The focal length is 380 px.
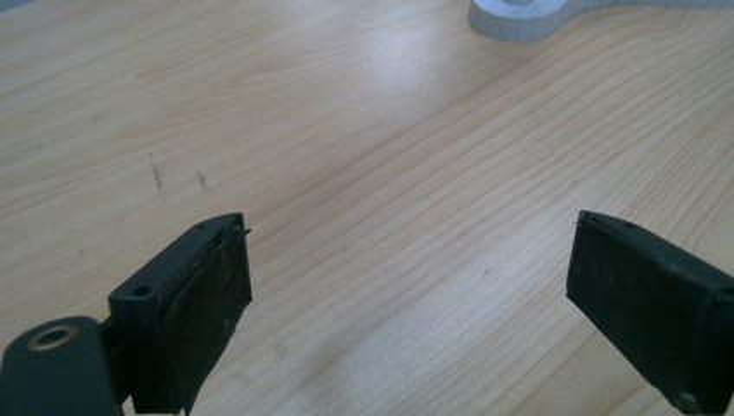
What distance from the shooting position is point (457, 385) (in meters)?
0.13

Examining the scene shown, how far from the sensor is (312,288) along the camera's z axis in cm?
15.6

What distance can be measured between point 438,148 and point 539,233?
6.4 centimetres

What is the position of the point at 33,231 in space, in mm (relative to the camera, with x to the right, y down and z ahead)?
(-169, 12, 188)

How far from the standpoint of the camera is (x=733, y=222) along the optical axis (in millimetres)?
153

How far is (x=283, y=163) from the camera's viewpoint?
0.645ft

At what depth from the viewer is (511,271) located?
151mm

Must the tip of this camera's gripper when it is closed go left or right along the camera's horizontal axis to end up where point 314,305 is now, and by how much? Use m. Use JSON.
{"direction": "left", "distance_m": 0.031}

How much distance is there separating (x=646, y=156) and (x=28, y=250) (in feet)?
0.98

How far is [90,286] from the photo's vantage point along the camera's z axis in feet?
0.55

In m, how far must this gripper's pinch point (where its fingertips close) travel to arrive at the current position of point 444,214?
0.06

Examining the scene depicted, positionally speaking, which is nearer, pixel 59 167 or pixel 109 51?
pixel 59 167

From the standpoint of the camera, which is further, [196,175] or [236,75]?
[236,75]

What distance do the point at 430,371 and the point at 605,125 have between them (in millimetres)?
150

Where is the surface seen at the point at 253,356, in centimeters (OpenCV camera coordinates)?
(-4.3, 5.6, 14.3)

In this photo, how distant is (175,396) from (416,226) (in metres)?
0.12

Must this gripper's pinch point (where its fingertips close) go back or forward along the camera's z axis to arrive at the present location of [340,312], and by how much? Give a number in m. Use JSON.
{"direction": "forward", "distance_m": 0.036}

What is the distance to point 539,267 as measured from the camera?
0.15 m

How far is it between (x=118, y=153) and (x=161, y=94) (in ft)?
0.17

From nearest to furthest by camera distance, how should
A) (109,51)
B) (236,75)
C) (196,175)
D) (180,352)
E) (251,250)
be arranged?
1. (180,352)
2. (251,250)
3. (196,175)
4. (236,75)
5. (109,51)

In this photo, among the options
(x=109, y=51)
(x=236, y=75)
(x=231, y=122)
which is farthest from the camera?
(x=109, y=51)

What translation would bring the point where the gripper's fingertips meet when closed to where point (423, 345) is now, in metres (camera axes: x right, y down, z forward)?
(0.011, 0.043, 0.025)

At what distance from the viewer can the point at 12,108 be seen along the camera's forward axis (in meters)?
0.25

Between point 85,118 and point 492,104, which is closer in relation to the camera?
point 492,104

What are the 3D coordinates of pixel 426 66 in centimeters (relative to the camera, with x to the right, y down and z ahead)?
(3.6, -8.6, 22.8)

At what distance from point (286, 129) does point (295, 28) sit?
101mm

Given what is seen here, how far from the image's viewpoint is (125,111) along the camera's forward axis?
234 millimetres
